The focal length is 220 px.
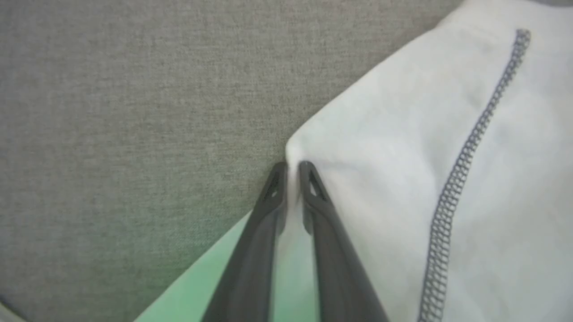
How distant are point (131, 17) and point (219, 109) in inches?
2.19

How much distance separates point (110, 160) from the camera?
0.288 ft

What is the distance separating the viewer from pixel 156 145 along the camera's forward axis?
0.089 meters

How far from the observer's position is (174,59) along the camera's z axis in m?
0.092

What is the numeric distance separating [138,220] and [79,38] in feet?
0.272

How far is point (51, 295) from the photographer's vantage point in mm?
85

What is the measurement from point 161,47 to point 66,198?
0.075m

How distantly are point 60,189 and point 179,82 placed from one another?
0.067 metres

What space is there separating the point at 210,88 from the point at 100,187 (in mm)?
61

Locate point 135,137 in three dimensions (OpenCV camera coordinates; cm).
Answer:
(-6.2, -0.6, 8.9)

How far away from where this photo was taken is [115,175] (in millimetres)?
88

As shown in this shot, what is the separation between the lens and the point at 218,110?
0.092 m

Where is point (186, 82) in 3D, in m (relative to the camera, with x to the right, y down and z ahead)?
(-0.043, -0.030, 0.092)

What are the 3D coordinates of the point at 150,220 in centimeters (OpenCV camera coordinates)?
(-5.6, 2.8, 8.8)

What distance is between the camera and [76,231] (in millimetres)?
86

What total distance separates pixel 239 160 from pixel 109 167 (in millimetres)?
54

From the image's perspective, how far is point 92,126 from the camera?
3.47 inches

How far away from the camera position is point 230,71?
9.4 centimetres
